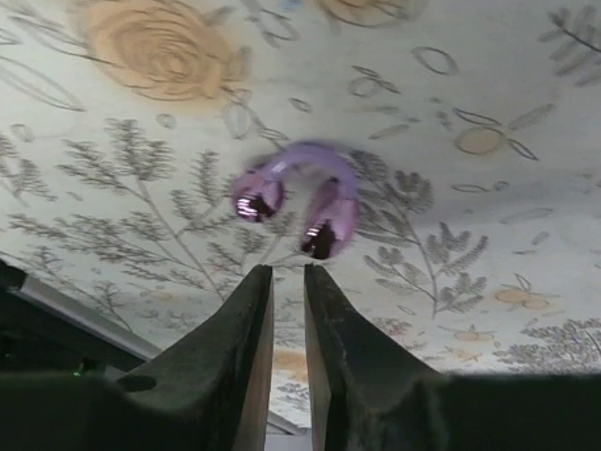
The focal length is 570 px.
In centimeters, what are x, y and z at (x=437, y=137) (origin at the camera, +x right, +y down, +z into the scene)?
(2.8, -1.8, 11.6)

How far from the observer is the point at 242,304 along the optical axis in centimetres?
11.0

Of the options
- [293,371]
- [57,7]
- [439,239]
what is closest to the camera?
[57,7]

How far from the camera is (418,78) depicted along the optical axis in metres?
0.101

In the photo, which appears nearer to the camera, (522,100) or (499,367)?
(522,100)

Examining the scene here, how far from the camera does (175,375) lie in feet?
0.246

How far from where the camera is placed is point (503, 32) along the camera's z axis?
0.294 ft

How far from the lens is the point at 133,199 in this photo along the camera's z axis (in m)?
0.154

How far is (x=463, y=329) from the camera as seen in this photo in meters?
0.225

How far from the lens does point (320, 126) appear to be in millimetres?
117

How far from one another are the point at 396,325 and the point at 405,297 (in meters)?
0.032

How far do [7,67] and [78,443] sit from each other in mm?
99

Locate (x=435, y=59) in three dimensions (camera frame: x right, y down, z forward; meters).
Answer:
(0.023, -0.028, 0.096)

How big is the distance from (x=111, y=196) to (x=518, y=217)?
10.6 centimetres

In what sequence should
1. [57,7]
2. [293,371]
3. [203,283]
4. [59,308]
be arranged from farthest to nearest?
[293,371], [59,308], [203,283], [57,7]

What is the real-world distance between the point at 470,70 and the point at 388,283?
10.2cm

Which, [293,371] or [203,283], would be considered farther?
[293,371]

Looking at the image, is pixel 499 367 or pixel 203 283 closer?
pixel 203 283

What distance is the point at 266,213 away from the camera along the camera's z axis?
0.145 meters

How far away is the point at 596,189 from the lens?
0.128 meters

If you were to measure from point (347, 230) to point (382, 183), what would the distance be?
0.018 m

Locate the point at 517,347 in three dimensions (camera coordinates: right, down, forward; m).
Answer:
(0.090, 0.051, 0.239)

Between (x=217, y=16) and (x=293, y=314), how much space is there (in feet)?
0.513
